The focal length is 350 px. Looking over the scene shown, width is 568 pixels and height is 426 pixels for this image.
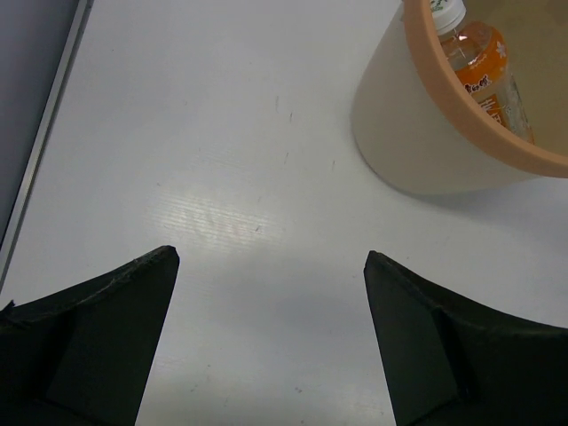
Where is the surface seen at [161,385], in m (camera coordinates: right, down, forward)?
(-0.152, 0.209, 0.427)

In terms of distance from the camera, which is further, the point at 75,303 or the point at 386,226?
the point at 386,226

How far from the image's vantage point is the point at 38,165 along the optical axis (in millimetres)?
442

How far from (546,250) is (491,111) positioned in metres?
0.293

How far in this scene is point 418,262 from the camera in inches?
18.38

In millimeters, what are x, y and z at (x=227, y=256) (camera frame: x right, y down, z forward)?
(-72, 52, 447)

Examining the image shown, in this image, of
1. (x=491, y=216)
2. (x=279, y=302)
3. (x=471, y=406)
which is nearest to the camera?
(x=471, y=406)

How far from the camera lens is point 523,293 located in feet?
1.556

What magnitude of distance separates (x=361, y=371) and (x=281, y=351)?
10.7cm

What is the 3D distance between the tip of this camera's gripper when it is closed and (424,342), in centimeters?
7.5

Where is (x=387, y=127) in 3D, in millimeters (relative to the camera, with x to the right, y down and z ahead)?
(101, -87, 339)

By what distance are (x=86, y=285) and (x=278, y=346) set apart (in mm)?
378

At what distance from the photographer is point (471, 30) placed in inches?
10.64

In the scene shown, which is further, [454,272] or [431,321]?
[454,272]

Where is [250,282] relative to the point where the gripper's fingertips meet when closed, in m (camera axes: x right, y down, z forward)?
(-0.037, 0.068, 0.298)

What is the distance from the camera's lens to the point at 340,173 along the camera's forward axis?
18.44 inches

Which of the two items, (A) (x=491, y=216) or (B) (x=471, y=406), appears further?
(A) (x=491, y=216)

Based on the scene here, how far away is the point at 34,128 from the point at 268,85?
12.29 inches

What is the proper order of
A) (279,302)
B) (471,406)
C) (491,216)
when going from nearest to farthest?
(471,406)
(279,302)
(491,216)

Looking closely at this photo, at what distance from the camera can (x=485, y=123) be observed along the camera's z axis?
0.225m

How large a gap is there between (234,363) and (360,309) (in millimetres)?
175

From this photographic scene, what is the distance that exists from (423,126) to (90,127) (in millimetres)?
402

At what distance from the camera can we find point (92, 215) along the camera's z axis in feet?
1.436

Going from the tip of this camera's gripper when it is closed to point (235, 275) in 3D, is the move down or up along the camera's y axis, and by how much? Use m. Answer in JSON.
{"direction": "down", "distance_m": 0.059}

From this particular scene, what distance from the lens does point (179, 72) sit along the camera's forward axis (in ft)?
1.518

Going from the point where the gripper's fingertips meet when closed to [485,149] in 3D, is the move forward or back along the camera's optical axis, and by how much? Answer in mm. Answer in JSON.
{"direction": "forward", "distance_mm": 94}

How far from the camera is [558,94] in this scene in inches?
14.33
